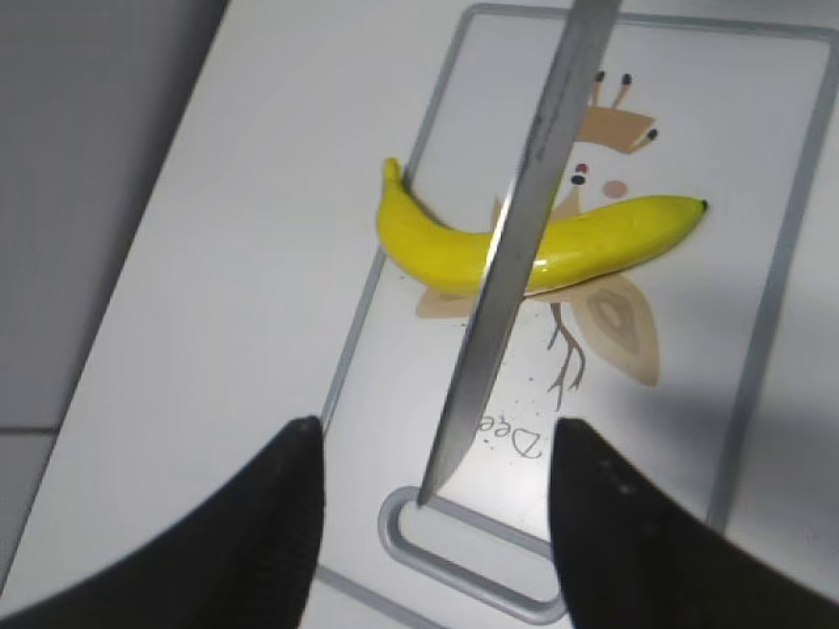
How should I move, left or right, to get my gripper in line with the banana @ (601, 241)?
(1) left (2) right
2

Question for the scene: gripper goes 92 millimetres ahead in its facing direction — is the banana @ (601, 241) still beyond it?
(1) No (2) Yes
2

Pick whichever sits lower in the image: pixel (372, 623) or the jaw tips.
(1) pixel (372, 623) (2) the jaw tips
1

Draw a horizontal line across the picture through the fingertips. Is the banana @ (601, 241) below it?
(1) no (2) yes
1

